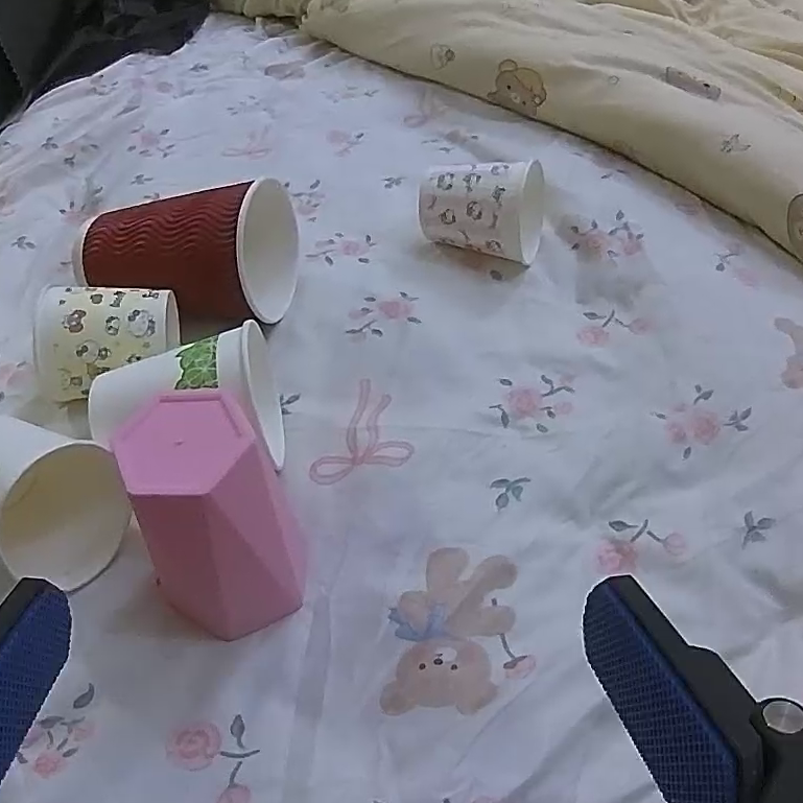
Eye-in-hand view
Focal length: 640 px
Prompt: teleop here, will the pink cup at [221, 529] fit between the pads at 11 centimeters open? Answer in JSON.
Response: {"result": true}

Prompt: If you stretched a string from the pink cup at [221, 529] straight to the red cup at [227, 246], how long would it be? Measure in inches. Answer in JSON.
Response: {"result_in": 7.0}

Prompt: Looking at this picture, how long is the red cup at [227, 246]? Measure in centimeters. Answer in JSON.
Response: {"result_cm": 14.4}

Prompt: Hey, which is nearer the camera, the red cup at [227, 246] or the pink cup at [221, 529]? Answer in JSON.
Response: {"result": "pink cup"}

